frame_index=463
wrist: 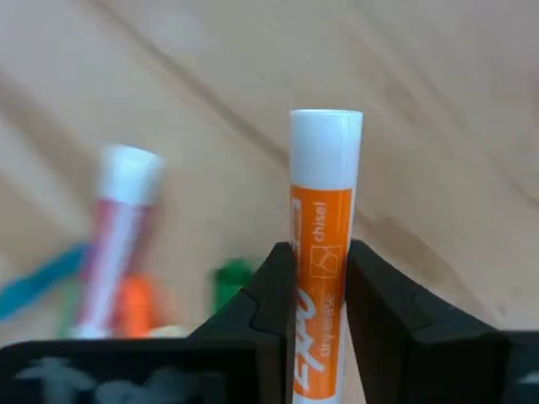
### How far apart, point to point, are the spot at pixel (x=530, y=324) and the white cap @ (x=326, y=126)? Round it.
11 cm or so.

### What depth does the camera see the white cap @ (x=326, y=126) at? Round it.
It's about 9 cm away.

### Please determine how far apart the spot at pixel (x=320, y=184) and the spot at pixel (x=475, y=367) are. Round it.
Around 5 cm, point to point.

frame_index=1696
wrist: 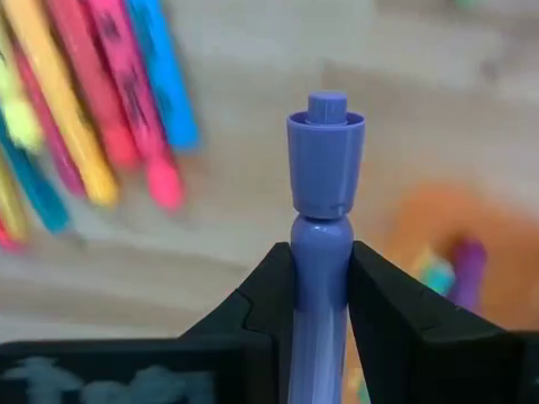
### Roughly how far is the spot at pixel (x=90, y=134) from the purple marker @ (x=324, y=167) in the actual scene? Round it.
roughly 17 cm

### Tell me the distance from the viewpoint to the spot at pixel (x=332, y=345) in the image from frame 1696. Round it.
Maybe 10 cm.

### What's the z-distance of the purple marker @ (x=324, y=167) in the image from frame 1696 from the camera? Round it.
Approximately 9 cm.

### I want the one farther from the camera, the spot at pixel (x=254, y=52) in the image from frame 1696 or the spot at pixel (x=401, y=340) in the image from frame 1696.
The spot at pixel (x=254, y=52) in the image from frame 1696 is the farther one.

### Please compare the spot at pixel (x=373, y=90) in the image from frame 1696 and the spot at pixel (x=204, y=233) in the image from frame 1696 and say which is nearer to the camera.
It looks like the spot at pixel (x=373, y=90) in the image from frame 1696 is nearer.

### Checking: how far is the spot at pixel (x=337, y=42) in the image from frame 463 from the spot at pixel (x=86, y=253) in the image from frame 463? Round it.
That's roughly 15 cm.

